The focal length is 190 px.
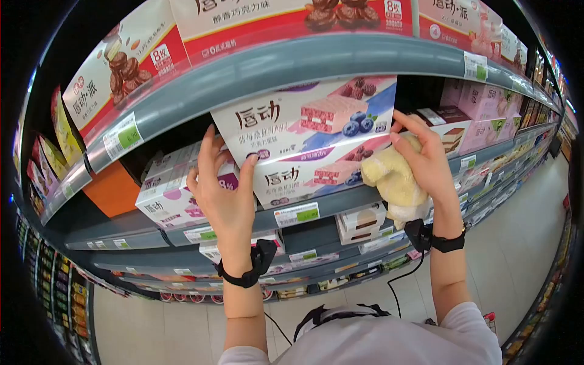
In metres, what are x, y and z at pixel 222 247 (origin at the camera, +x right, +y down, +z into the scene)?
(-0.098, 0.084, 0.219)

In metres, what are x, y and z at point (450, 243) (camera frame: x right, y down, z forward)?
(0.234, 0.094, 0.207)

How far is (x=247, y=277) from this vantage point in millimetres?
245

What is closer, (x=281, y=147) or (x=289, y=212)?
(x=281, y=147)

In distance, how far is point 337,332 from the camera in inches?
8.95

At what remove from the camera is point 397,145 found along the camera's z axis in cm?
22.8

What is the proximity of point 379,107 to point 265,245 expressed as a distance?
0.888 feet

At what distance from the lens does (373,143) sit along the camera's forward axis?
26.3 cm

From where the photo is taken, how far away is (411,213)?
0.801ft

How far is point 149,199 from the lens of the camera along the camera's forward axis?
0.256 metres

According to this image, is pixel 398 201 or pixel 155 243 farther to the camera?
pixel 155 243

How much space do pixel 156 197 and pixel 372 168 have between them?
34.6 cm

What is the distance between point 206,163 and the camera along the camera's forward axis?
0.192 m

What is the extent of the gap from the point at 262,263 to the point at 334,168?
0.196m

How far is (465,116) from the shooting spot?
0.892ft

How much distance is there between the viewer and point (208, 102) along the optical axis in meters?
0.157

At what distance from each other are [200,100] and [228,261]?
0.202 meters

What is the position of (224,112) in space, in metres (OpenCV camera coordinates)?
(-0.083, -0.078, 0.187)

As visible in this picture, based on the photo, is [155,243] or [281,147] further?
[155,243]

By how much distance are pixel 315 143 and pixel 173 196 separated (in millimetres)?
242

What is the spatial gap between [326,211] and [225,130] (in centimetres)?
23.2
